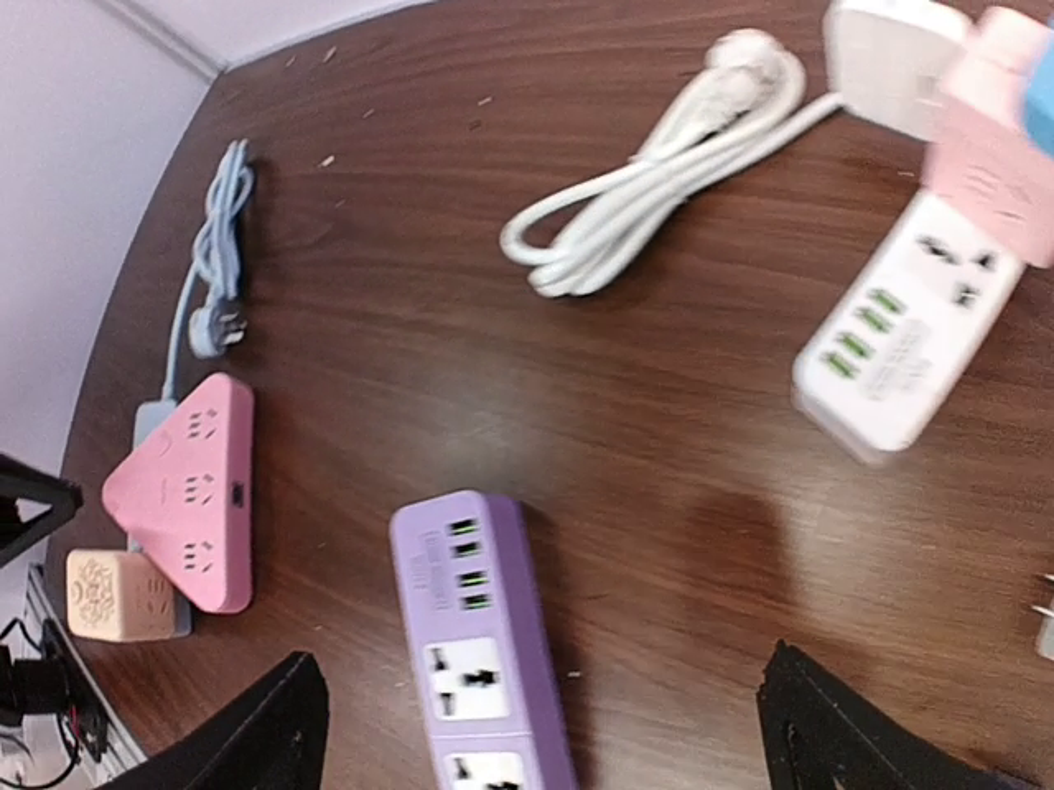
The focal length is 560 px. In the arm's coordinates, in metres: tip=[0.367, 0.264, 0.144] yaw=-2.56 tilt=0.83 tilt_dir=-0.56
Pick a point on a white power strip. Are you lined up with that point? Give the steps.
White power strip: pixel (906, 329)
Going straight down, the gripper lands at: (683, 621)
Offset right in the image ≈ 0.098 m
Offset up in the image ≈ 0.095 m
Image right, in the arm's axes = (cos(yaw), sin(yaw)) = (cos(-2.56), sin(-2.56)) = (-0.836, -0.549)
Image up, in the arm's axes = (-sin(yaw), cos(yaw)) = (0.549, -0.836)
Move = offset right × image right + offset up × image up = 0.098 × (-0.836, -0.549) + 0.095 × (0.549, -0.836) = (-0.030, -0.133) m
Goal = tip + move = (0.367, 0.264) + (-0.030, -0.133) = (0.337, 0.131) m
Distance to move = √((-0.030)² + (-0.133)²) = 0.136 m
Lined up (within 0.02 m)? 0.136 ≥ 0.02, so no
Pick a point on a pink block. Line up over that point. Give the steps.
Pink block: pixel (985, 168)
Going straight down, the gripper lands at: (683, 621)
Offset right in the image ≈ 0.137 m
Offset up in the image ≈ 0.134 m
Image right, in the arm's axes = (cos(yaw), sin(yaw)) = (cos(-2.56), sin(-2.56)) = (-0.836, -0.549)
Image up, in the arm's axes = (-sin(yaw), cos(yaw)) = (0.549, -0.836)
Move = offset right × image right + offset up × image up = 0.137 × (-0.836, -0.549) + 0.134 × (0.549, -0.836) = (-0.041, -0.187) m
Goal = tip + move = (0.367, 0.264) + (-0.041, -0.187) = (0.326, 0.077) m
Distance to move = √((-0.041)² + (-0.187)²) = 0.191 m
Lined up before moving (within 0.02 m)? 0.191 ≥ 0.02, so no
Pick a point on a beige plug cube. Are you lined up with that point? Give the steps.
Beige plug cube: pixel (119, 596)
Going straight down, the gripper lands at: (683, 621)
Offset right in the image ≈ -0.302 m
Offset up in the image ≈ -0.010 m, ignoring height (the point only appears above the landing spot because of the viewpoint)
Image right, in the arm's axes = (cos(yaw), sin(yaw)) = (cos(-2.56), sin(-2.56)) = (-0.836, -0.549)
Image up, in the arm's axes = (-sin(yaw), cos(yaw)) = (0.549, -0.836)
Move = offset right × image right + offset up × image up = -0.302 × (-0.836, -0.549) + (-0.010) × (0.549, -0.836) = (0.247, 0.174) m
Goal = tip + move = (0.367, 0.264) + (0.247, 0.174) = (0.614, 0.438) m
Distance to move = √(0.247² + 0.174²) = 0.302 m
Lined up (within 0.02 m)? 0.302 ≥ 0.02, so no
